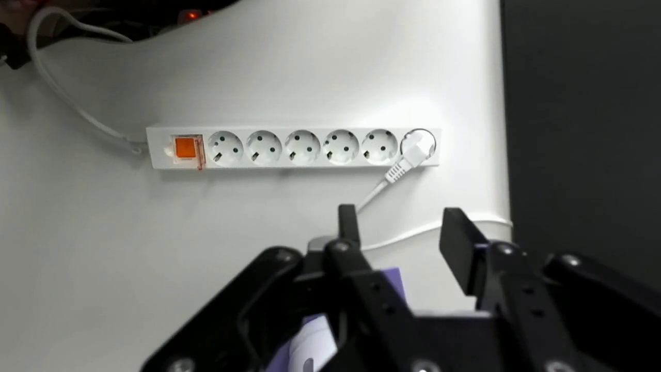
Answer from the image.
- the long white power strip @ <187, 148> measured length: 11.1 inches
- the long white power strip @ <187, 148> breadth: 1.8 inches
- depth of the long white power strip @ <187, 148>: 16.7 inches
